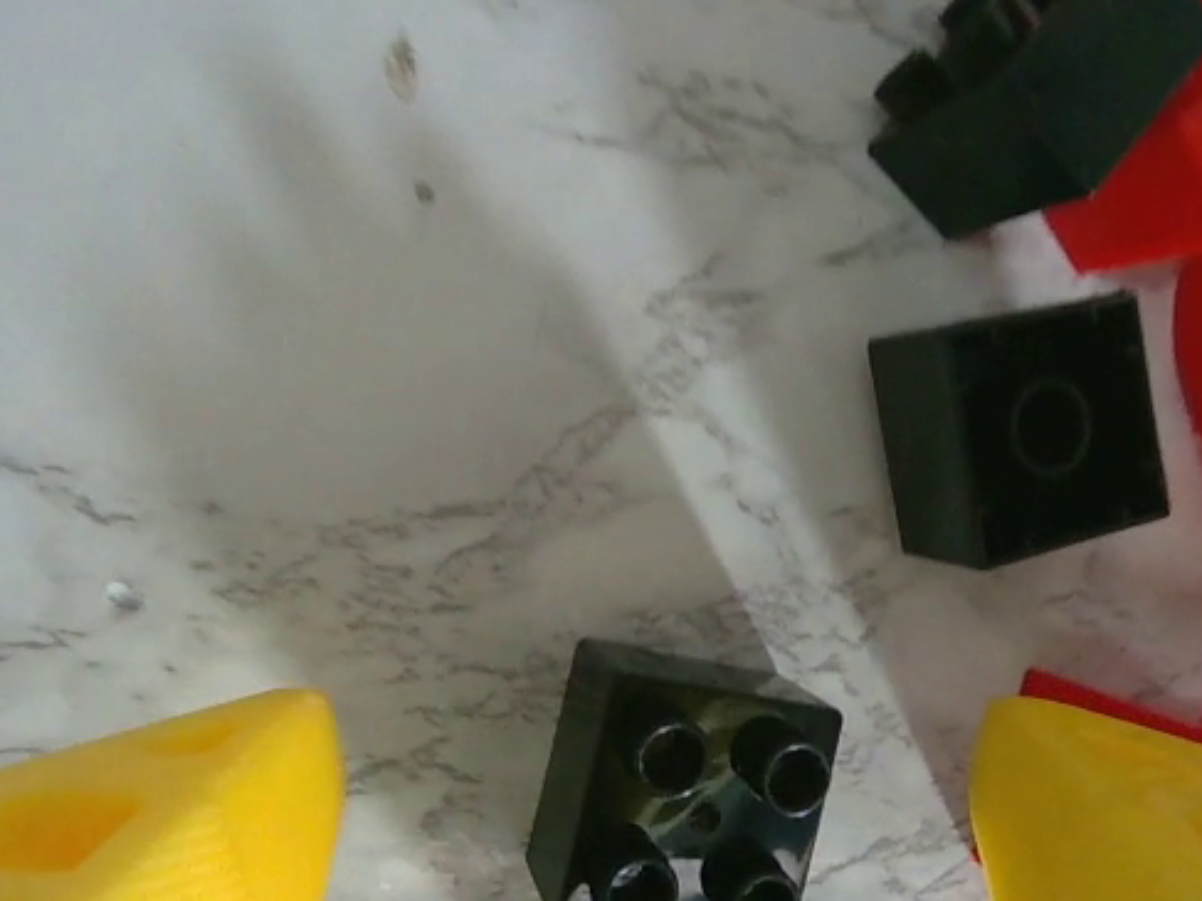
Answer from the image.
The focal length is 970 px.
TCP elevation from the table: 3.8 centimetres
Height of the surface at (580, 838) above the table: 1.8 centimetres
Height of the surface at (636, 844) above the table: 2.1 centimetres
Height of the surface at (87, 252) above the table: 0.0 centimetres
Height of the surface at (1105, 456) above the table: 2.1 centimetres
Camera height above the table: 12.8 centimetres
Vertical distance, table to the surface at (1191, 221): 2.5 centimetres
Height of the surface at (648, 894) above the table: 2.2 centimetres
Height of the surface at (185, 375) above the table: 0.0 centimetres
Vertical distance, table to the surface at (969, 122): 2.2 centimetres
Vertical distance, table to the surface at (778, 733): 2.3 centimetres
